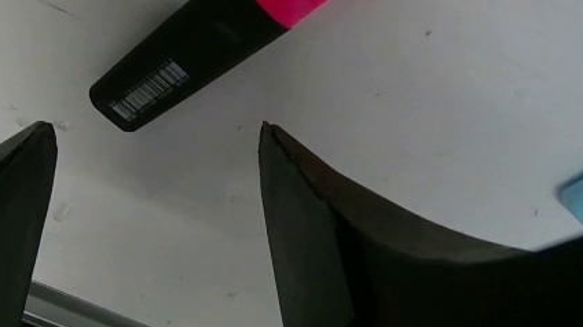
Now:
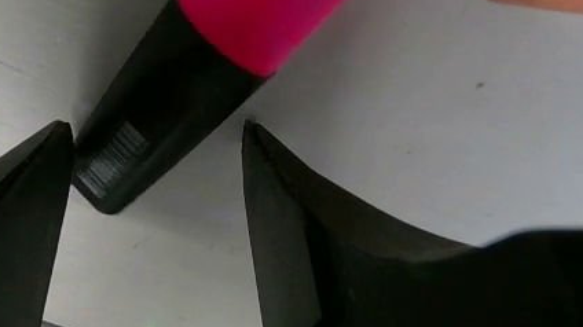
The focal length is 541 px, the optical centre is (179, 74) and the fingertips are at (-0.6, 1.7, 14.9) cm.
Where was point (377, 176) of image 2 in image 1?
[356, 119]
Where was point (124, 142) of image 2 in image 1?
[165, 76]
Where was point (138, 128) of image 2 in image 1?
[182, 66]
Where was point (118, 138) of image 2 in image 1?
[161, 74]
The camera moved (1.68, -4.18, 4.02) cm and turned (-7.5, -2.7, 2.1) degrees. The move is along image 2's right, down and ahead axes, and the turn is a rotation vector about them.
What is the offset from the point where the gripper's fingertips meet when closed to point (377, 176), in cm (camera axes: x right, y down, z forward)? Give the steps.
In image 1: (356, 119)
Lens distortion: small
Without the rotation = (356, 119) rotated by (7.5, 2.7, -2.1) degrees = (385, 41)
Shift in y = 41 - 176 = -135 px
Pixels from centre = 41 - 74 = -33 px
Depth = (focal length * move down - pixels from centre * move ahead) / shift = (541 * (-4.18) - (-33) * 4.02) / (-135) = (-2261.38 - (-132.66)) / (-135) = -2128.72 / (-135) = 15.8 cm
Right of the camera = (x - centre x) * depth / focal length = (377 - 179) * 15.8 / 541 = 5.8 cm
Down from the camera = (y - centre y) * depth / focal length = (176 - 74) * 15.8 / 541 = 3.0 cm
From the fingertips = (right, down, depth) - fingertips = (5.8, 3.0, 15.8) - (-0.6, 1.7, 14.9) = (6.4, 1.3, 0.9) cm
Would the fingertips close on that exact spot? no
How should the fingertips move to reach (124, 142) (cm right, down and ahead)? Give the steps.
In image 1: (165, 76)
Lens distortion: small
Without the rotation = (165, 76) rotated by (7.5, 2.7, -2.1) degrees = (189, 5)
Shift in y = 5 - 142 = -137 px
Pixels from centre = 5 - 74 = -69 px
Depth = (focal length * move down - pixels from centre * move ahead) / shift = (541 * (-4.18) - (-69) * 4.02) / (-137) = (-2261.38 - (-277.38)) / (-137) = -1984 / (-137) = 14.5 cm
Right of the camera = (x - centre x) * depth / focal length = (124 - 179) * 14.5 / 541 = -1.5 cm
Down from the camera = (y - centre y) * depth / focal length = (142 - 74) * 14.5 / 541 = 1.8 cm
From the fingertips = (right, down, depth) - fingertips = (-1.5, 1.8, 14.5) - (-0.6, 1.7, 14.9) = (-0.9, 0.1, -0.4) cm
Would the fingertips close on that exact spot? yes
